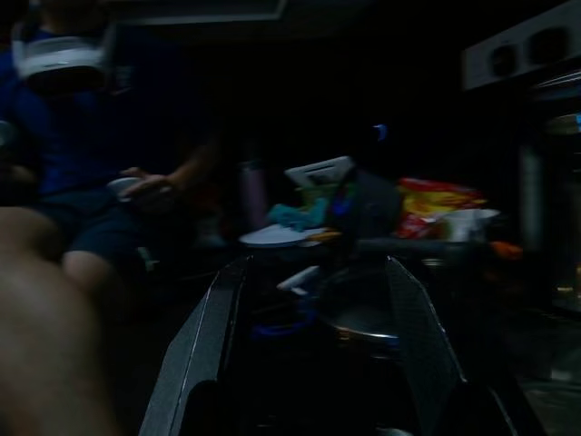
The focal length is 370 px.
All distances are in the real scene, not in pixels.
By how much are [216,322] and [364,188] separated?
685mm

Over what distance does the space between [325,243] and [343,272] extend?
26.3cm

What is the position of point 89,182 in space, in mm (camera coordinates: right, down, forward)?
(-460, -70, 842)

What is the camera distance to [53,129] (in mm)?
842

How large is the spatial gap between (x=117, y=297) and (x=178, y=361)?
651mm

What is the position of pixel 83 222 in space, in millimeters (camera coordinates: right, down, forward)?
(-433, 21, 771)

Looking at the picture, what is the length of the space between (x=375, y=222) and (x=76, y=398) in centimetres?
54.3

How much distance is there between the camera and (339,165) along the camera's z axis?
1.012 m

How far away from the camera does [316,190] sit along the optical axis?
1.098 m

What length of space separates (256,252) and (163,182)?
0.279 metres

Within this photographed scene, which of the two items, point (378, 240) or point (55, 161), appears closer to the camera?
point (378, 240)

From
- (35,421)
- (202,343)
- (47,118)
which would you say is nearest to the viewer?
(202,343)

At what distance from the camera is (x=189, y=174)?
2.947 ft

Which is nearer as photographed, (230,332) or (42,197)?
(230,332)

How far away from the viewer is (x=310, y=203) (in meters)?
1.124

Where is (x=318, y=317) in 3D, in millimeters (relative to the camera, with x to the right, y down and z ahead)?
(36, 139, 493)

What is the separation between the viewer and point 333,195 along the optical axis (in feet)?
2.779

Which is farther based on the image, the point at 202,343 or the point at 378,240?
the point at 378,240

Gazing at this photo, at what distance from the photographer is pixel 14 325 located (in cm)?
42.5

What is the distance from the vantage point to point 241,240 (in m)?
1.020

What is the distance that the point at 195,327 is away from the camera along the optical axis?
0.077m

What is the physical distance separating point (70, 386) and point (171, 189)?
46.5cm

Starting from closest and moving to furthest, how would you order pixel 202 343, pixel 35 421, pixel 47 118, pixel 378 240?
pixel 202 343, pixel 35 421, pixel 378 240, pixel 47 118
